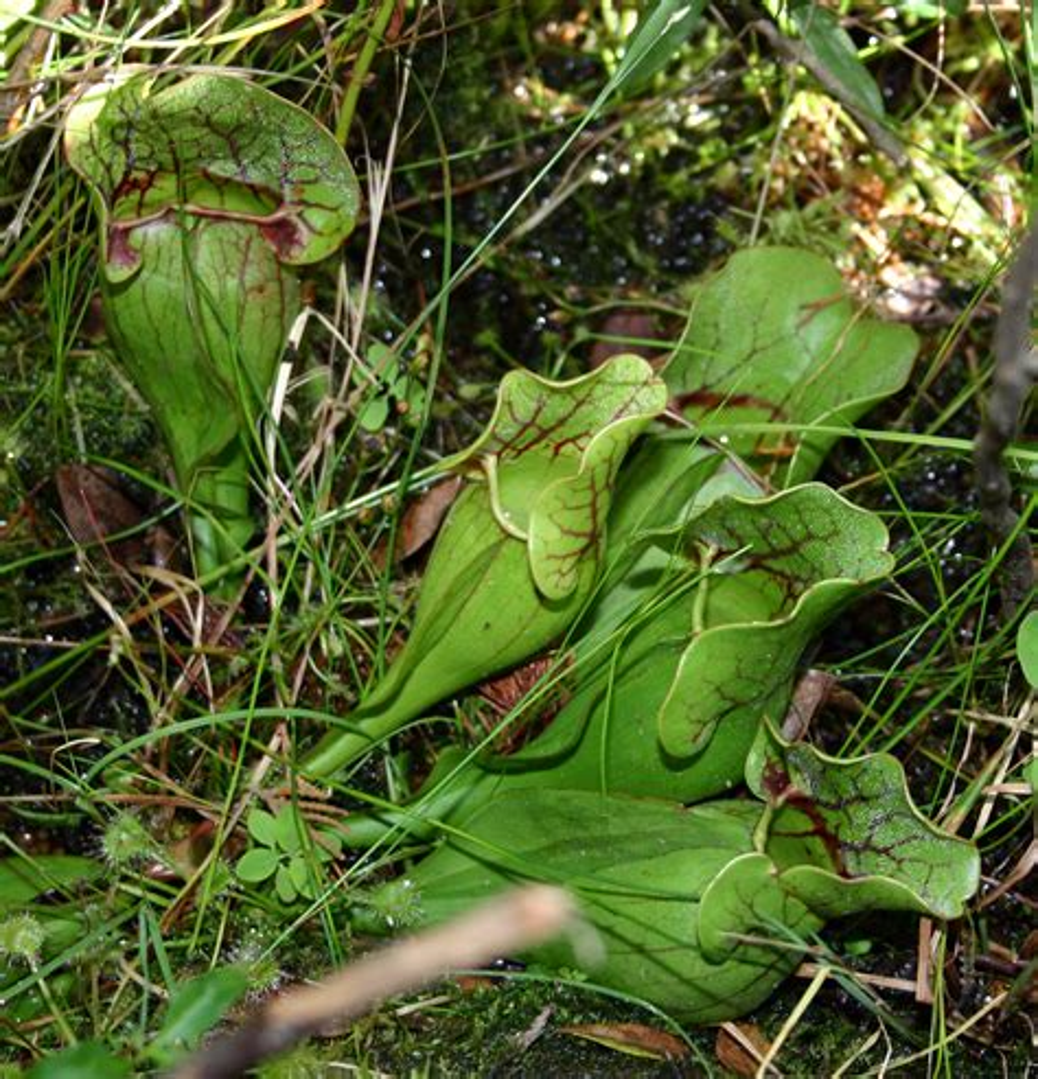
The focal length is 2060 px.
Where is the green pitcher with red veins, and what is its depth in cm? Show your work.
Position in the image: (206, 263)
Opposite edges: (202, 75), (220, 587)
Size in the image = √((220 - 202)² + (587 - 75)²) = 512 px
True size ≈ 12.2 cm
Depth = focal length · true size / size in the image = 2060 · 12.2 / 512 = 49.1 cm
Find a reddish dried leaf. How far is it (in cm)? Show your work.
Position in the image: (631, 1038)
Opposite edges: (561, 1027), (686, 1049)
Size in the image = √((686 - 561)² + (1049 - 1027)²) = 127 px
True size ≈ 2.9 cm
Depth = focal length · true size / size in the image = 2060 · 2.9 / 127 = 47.0 cm
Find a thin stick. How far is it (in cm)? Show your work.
Position in the image: (835, 90)
Opposite edges: (756, 20), (907, 163)
Size in the image = √((907 - 756)² + (163 - 20)²) = 208 px
True size ≈ 5.9 cm
Depth = focal length · true size / size in the image = 2060 · 5.9 / 208 = 58.4 cm
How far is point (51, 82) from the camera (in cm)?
52.6
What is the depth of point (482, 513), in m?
0.477
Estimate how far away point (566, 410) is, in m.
0.474
